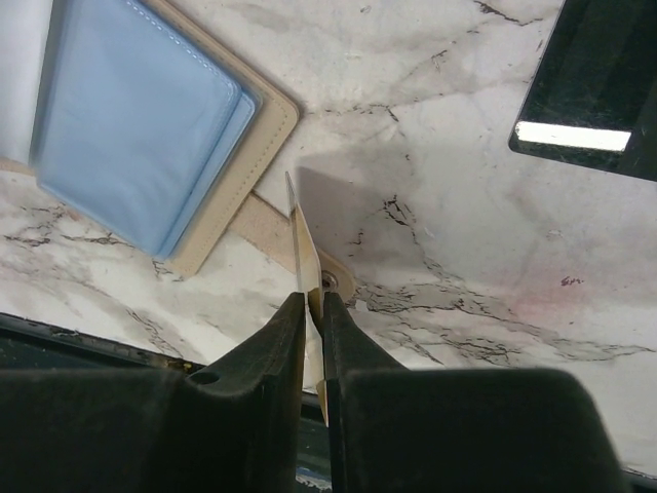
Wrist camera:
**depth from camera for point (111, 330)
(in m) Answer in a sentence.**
Point (111, 330) sits 0.240 metres from the camera.

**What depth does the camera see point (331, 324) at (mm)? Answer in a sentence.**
In camera coordinates, point (331, 324) has a depth of 108 millimetres.

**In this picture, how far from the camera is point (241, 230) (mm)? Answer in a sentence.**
The distance between the lens and point (241, 230) is 172 millimetres.

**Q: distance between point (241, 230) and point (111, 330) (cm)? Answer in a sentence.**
Point (241, 230) and point (111, 330) are 12.9 centimetres apart.

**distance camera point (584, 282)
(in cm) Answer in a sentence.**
The z-distance from the camera to point (584, 282) is 14.7 centimetres.

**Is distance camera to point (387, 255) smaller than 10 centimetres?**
Nope

